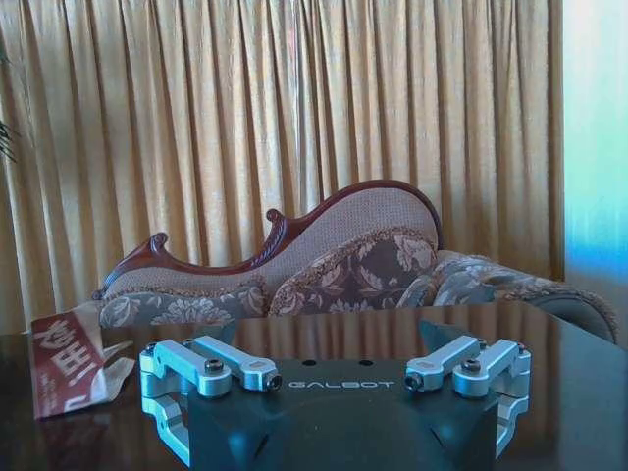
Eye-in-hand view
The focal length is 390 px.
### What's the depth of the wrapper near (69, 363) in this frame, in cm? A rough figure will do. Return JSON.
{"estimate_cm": 43}

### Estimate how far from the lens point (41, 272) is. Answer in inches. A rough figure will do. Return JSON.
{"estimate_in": 93}

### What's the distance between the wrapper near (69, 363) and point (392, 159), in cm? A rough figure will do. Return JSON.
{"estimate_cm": 223}

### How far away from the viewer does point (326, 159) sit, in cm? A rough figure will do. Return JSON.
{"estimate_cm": 239}

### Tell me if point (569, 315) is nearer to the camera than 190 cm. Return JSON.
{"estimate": true}

